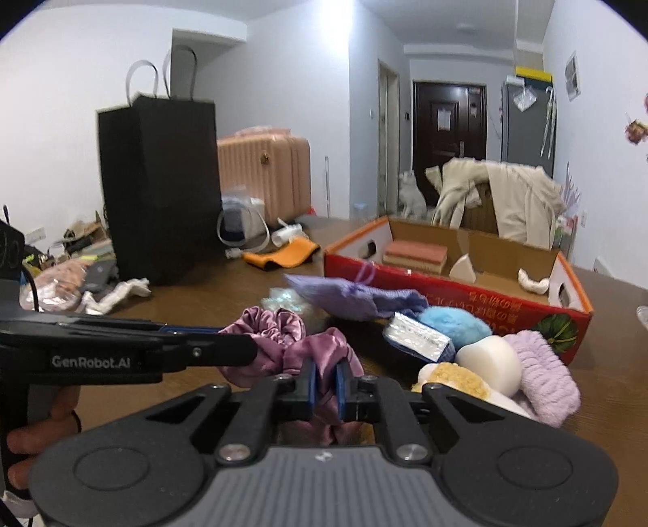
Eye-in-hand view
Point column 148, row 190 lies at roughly 38.9 centimeters from the camera.
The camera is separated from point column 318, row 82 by 246.5 centimeters.
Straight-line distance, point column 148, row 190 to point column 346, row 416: 45.4 centimeters.
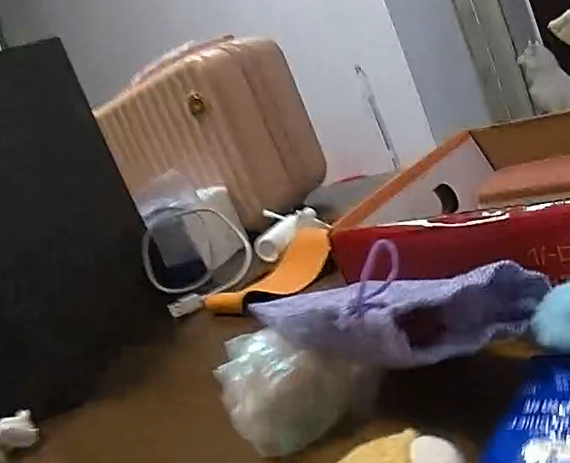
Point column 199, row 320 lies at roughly 55.3 centimeters from the camera.
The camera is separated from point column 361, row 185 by 79.8 centimeters.
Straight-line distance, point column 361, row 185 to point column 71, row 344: 42.7 centimeters.
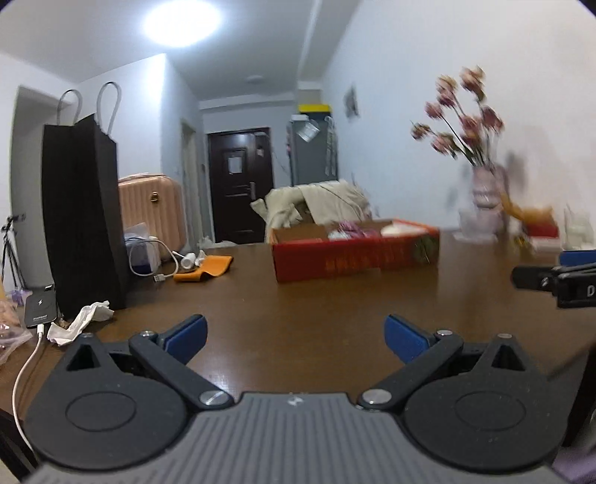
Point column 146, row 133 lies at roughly 251.8 centimeters from the camera.
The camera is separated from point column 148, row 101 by 245.0 centimeters.
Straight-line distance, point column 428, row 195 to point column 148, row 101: 292.4 centimeters.
